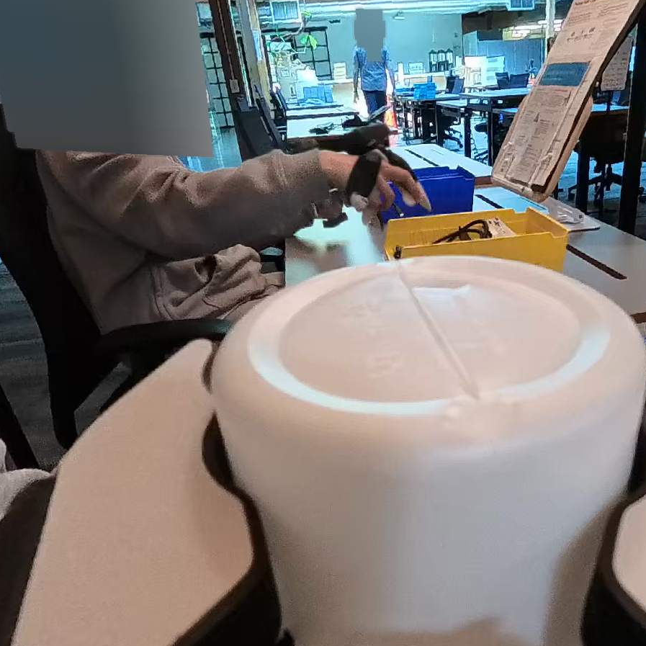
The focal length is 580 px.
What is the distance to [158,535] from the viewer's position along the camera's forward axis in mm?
81

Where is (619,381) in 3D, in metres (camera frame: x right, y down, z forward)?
(0.043, 0.008, 0.077)

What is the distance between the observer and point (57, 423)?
1.262 m

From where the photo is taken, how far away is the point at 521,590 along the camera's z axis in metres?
0.079

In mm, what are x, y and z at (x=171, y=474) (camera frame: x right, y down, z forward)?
(-22, 23, 92)

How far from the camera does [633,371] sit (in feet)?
0.259

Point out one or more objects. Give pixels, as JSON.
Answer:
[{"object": "yellow plastic bin", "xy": [482, 239]}, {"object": "blue plastic bin", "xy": [441, 184]}]

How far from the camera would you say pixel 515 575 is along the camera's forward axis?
0.256 ft

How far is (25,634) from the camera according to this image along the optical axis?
70 mm

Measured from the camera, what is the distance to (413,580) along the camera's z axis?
78 mm

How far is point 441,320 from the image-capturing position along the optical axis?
9.5 centimetres
